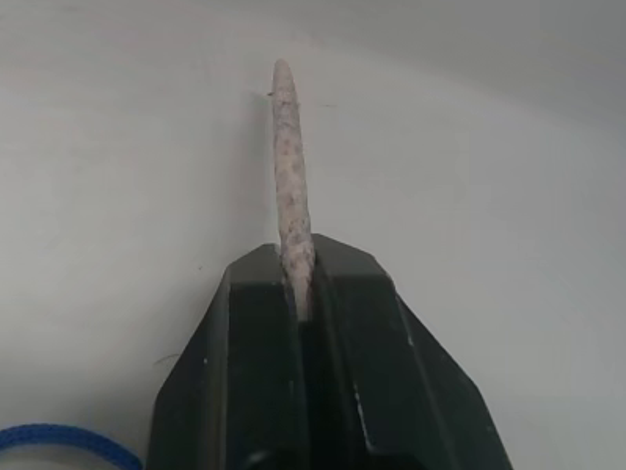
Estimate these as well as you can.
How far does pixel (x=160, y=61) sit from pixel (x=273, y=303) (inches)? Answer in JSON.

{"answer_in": 2.8}

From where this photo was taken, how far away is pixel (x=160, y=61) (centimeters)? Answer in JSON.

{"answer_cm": 12.4}

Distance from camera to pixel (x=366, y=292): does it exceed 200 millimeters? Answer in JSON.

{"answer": false}

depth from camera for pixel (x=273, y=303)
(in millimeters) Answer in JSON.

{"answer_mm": 75}

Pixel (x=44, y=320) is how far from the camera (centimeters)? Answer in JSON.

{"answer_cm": 9.5}

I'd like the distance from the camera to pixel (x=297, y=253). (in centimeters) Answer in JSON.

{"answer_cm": 9.1}

